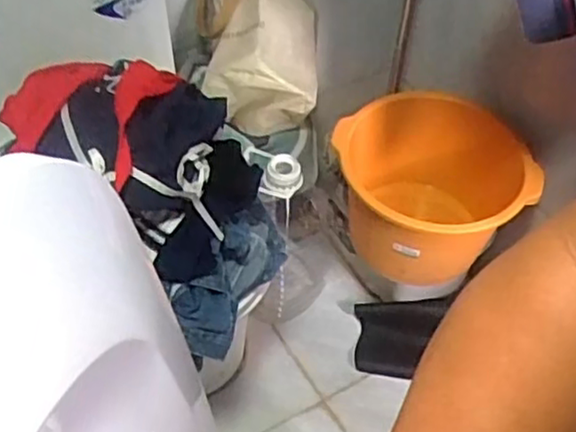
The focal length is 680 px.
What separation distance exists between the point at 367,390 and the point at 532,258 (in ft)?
3.577

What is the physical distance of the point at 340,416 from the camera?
4.388ft

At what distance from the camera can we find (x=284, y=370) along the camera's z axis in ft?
4.457

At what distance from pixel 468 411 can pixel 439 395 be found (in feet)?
0.054

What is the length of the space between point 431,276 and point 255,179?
450mm

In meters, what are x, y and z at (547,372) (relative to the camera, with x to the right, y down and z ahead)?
(0.117, 0.071, 0.302)

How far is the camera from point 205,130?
90.1 cm

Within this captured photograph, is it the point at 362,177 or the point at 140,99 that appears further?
the point at 362,177

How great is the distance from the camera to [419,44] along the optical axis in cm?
125.3

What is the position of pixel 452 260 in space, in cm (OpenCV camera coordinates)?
(28.6, 7.7, 117.6)

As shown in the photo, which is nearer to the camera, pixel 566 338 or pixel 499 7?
pixel 566 338

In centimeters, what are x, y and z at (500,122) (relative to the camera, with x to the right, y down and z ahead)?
(38.0, -16.6, 123.3)

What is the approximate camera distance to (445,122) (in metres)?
1.222

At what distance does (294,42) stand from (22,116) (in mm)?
479

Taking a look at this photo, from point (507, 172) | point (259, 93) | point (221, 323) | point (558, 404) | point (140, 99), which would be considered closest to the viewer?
point (558, 404)

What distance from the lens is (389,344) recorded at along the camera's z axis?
56.25 inches

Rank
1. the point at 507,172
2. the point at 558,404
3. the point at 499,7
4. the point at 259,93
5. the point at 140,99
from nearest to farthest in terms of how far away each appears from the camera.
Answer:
the point at 558,404, the point at 140,99, the point at 499,7, the point at 259,93, the point at 507,172

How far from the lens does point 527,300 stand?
0.314 meters

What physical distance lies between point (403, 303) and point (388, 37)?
537mm

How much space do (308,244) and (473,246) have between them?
390 mm

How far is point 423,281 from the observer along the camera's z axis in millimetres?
1286

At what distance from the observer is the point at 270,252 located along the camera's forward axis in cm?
102.8
